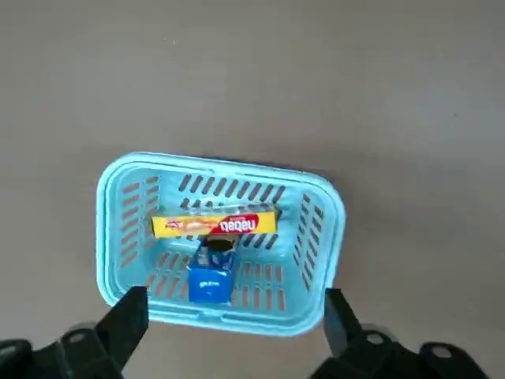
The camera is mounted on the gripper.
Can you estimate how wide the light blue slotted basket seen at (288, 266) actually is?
12.6 inches
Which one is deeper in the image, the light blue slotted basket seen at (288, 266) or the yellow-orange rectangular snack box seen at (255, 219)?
the light blue slotted basket
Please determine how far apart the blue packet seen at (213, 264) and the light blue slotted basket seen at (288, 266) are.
7.3 inches
